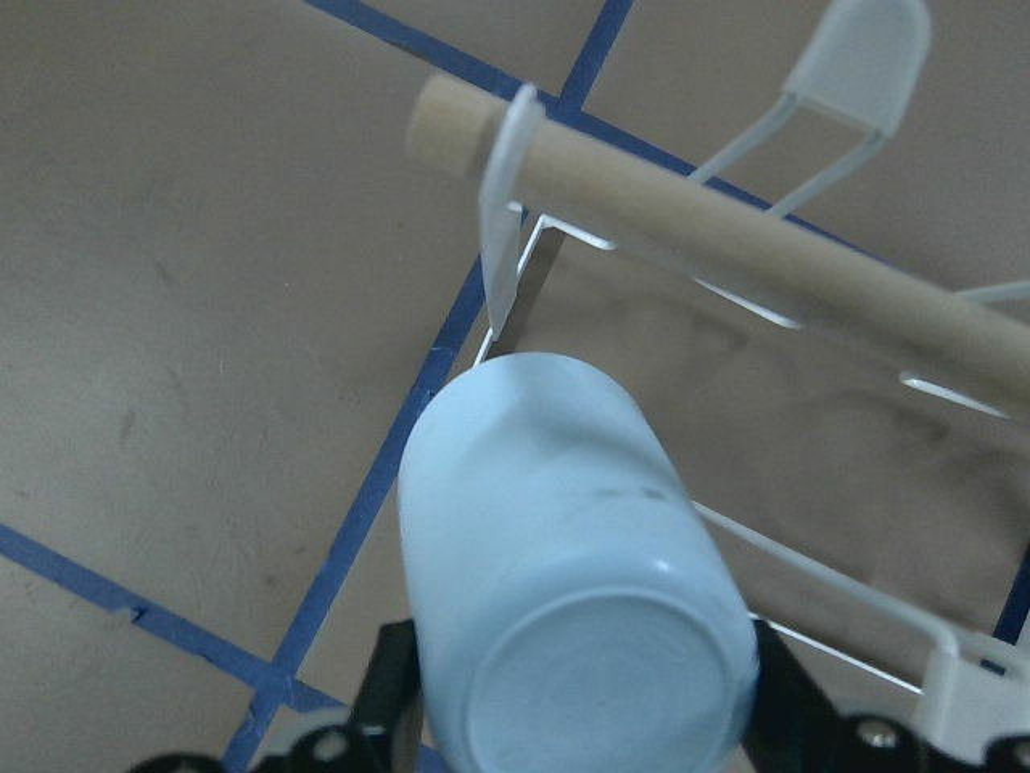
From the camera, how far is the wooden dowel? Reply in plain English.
The wooden dowel has a depth from the camera of 0.111m.
